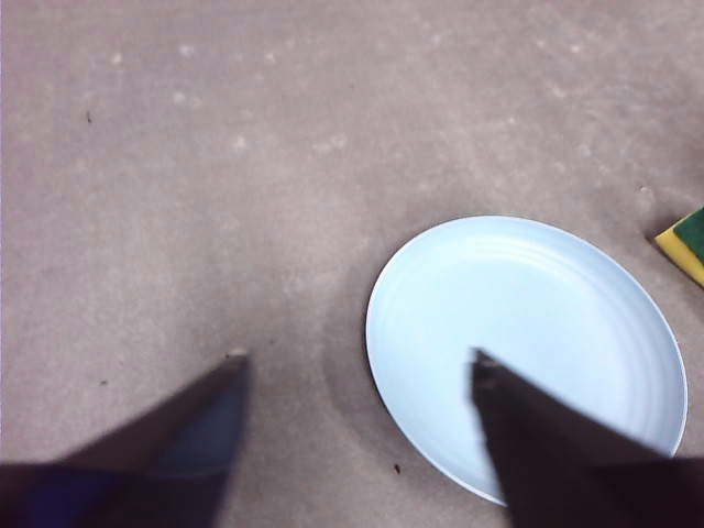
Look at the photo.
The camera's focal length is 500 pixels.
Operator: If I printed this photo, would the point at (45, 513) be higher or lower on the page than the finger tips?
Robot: In the photo, the point at (45, 513) appears lower than the finger tips.
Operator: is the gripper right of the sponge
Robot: no
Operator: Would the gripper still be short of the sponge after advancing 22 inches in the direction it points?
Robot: no
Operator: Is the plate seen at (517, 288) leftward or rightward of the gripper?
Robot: Going by the photo, right.
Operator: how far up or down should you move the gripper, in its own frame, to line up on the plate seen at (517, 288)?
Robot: Shift 2.9 inches down.
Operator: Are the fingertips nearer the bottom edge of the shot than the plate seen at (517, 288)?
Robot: Yes.
